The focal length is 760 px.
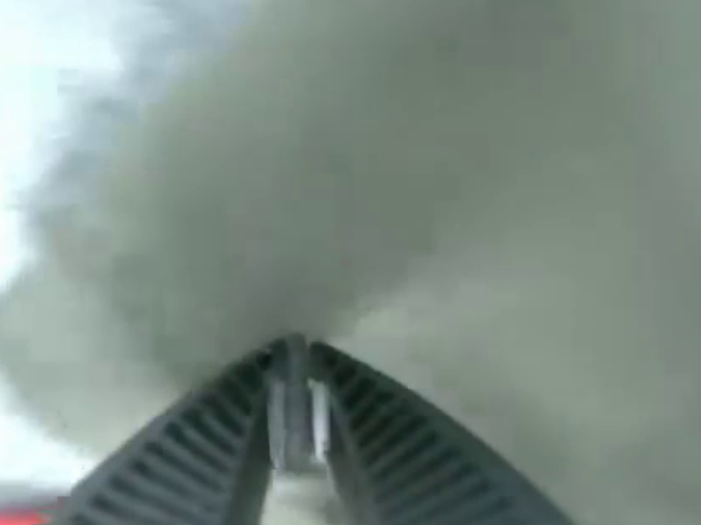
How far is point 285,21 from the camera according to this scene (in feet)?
0.404

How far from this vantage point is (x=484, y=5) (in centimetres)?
12.1

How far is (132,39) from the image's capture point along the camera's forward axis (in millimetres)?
125

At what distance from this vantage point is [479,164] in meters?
0.132

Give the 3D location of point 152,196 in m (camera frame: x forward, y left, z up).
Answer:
(0.136, 0.035, 0.012)

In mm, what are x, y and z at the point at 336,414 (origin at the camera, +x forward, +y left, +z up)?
(113, 2, -22)

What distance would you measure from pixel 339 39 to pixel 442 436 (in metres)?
0.065

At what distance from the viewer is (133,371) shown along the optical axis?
0.149 meters

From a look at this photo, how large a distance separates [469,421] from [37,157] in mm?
96

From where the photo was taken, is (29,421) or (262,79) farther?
(29,421)

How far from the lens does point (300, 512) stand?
15.9 centimetres

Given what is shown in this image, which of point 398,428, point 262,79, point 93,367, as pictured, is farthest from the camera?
point 93,367

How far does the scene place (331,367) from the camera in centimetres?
12.1

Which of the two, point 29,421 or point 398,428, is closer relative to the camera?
point 398,428

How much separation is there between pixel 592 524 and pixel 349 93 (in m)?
0.104

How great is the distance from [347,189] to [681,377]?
74 mm

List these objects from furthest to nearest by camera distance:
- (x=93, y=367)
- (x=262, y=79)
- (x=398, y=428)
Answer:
(x=93, y=367) > (x=262, y=79) > (x=398, y=428)

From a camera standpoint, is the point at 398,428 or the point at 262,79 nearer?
the point at 398,428

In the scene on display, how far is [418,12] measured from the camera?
0.122m

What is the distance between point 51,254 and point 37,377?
0.085 feet

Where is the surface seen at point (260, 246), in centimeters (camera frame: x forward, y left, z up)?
(14.0, 1.7, 0.3)

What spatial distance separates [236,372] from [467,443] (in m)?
0.039

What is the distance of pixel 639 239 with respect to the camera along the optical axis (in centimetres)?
13.7
